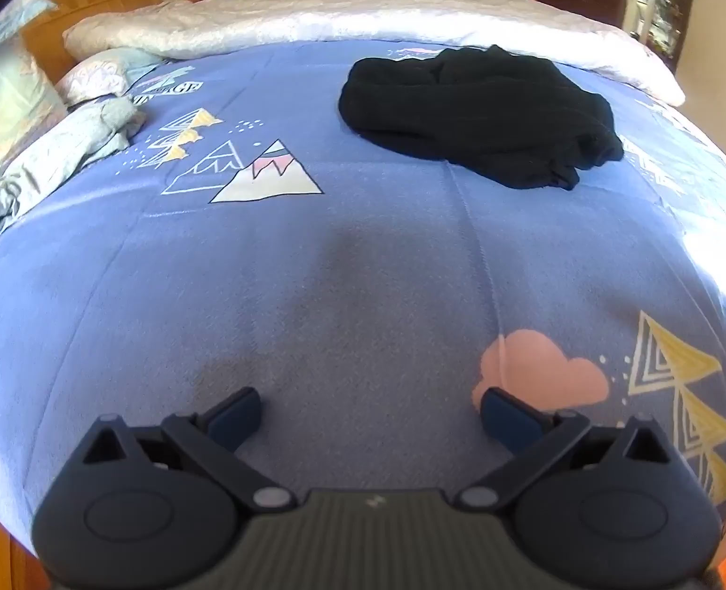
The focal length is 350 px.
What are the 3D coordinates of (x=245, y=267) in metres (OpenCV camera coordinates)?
(-0.061, -0.014, 0.176)

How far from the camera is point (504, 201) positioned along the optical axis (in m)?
0.211

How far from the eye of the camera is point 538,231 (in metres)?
0.194

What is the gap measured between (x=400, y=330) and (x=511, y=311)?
0.056m

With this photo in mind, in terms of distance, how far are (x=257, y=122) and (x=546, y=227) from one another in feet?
0.864

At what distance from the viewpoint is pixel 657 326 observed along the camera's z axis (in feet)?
0.493

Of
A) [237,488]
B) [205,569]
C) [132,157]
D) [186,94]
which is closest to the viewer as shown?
[205,569]

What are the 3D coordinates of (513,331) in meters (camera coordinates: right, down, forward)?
(0.069, 0.017, 0.151)

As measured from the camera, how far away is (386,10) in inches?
21.18

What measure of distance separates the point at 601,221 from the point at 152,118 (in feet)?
1.588

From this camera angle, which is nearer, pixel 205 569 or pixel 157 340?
pixel 205 569

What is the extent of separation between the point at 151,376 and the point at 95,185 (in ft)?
0.852

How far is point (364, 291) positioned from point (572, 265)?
0.401 ft

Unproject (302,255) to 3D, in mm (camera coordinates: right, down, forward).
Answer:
(-31, -21, 180)

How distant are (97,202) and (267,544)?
0.322 m

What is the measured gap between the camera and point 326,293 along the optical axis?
16.5 cm

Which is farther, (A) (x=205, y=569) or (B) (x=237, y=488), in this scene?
(B) (x=237, y=488)

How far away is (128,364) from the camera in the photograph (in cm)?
14.0

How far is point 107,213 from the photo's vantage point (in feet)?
0.733

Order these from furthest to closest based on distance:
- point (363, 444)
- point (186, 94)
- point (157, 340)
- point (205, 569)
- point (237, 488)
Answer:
1. point (186, 94)
2. point (157, 340)
3. point (363, 444)
4. point (237, 488)
5. point (205, 569)

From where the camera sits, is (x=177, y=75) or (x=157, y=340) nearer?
(x=157, y=340)

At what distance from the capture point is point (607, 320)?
154mm

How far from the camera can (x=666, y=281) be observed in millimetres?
171
